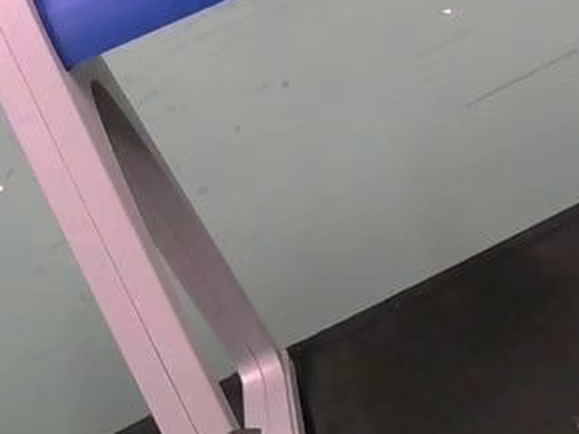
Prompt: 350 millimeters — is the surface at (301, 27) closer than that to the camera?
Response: No

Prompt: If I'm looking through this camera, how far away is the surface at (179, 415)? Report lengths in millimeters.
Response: ~276 millimeters

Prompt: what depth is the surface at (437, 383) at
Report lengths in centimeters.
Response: ~36.0 centimeters

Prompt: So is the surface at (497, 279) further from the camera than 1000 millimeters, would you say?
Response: No

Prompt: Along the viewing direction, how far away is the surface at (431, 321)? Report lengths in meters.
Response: ~0.399 meters

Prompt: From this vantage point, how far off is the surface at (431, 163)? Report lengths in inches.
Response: ~28.2 inches

